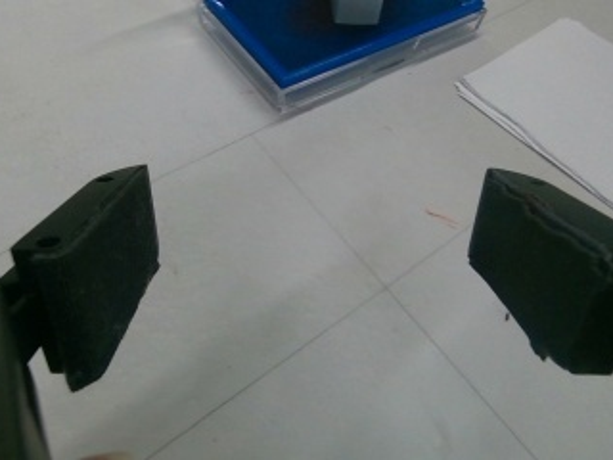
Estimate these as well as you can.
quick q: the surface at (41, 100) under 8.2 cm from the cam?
no
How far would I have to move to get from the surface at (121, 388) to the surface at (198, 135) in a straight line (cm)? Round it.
about 11 cm
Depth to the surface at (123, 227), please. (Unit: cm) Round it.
about 8 cm
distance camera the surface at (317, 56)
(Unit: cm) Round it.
about 20 cm
